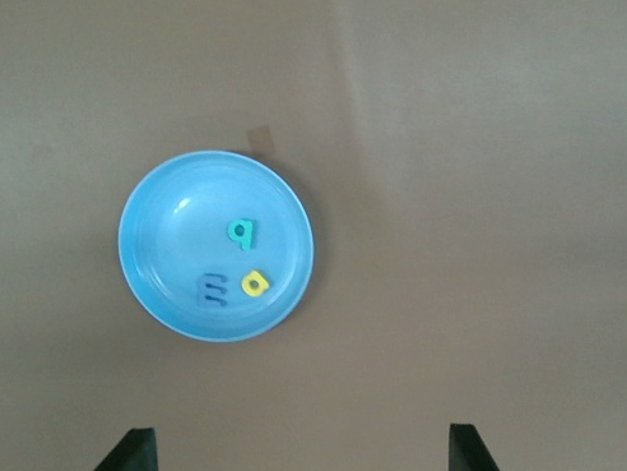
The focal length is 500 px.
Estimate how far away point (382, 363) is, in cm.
55.7
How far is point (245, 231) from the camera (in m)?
0.52
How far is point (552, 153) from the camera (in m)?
0.51
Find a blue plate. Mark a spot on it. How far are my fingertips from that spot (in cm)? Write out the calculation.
Where the fingertips would meet: pixel (305, 435), depth ~ 16.4 cm
Blue plate: pixel (214, 236), depth ~ 52.0 cm
Ahead = object depth - fingertip depth = 52.0 - 16.4 = 35.6 cm
Right of the fingertips ~ -11.8 cm
Down from the fingertips ~ -7.4 cm
Distance = sqrt(ahead**2 + right**2 + down**2) = sqrt(35.6**2 + (-11.8)**2 + (-7.4)**2) = 38.2 cm
